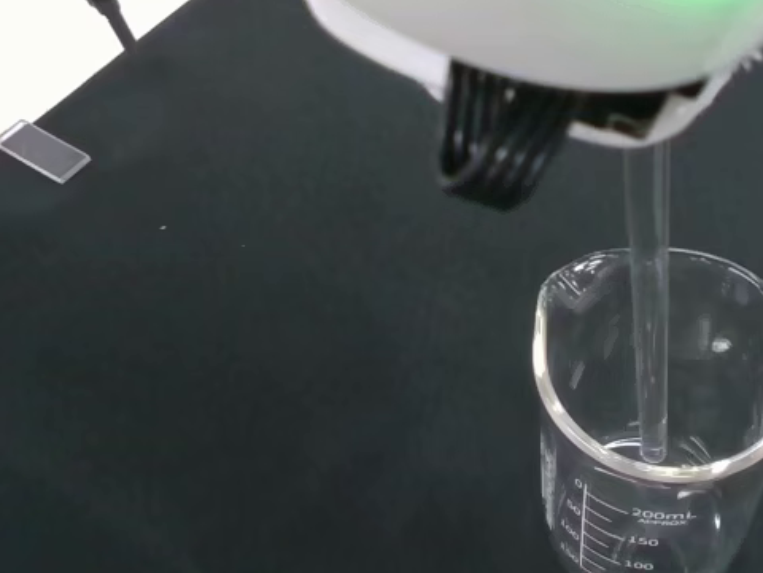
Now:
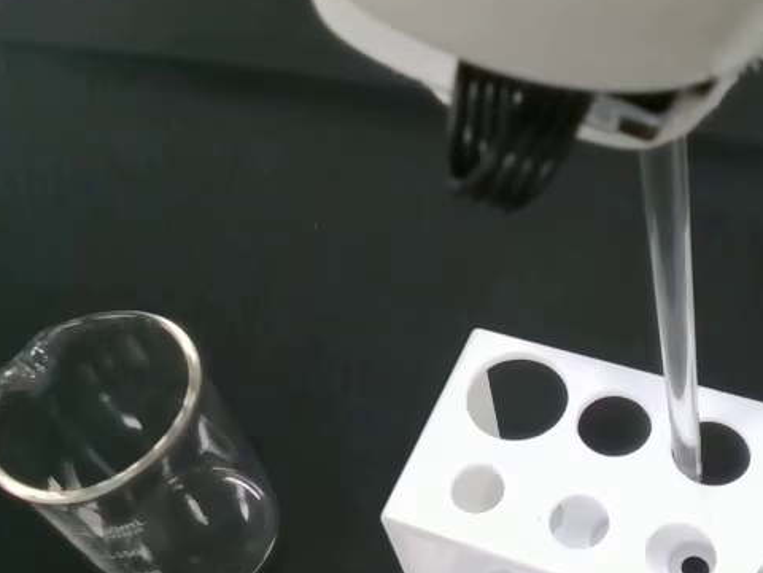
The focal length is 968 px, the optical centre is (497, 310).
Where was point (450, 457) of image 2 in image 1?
out of view
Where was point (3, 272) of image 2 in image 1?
[421, 158]
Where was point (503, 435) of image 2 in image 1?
out of view
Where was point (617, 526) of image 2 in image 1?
out of view
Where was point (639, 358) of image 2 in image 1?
out of view
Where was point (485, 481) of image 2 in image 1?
out of view
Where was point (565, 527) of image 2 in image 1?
out of view
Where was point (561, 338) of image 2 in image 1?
out of view
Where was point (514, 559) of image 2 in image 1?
out of view
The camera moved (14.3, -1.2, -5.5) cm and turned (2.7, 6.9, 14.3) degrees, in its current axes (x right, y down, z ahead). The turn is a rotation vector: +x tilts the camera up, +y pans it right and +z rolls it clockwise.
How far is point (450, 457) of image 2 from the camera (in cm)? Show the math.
Same point in image 1: out of view, so can't triangulate
Estimated depth ≈ 28.8 cm
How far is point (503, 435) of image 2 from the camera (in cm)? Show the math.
Same point in image 1: out of view, so can't triangulate
Estimated depth ≈ 39.7 cm
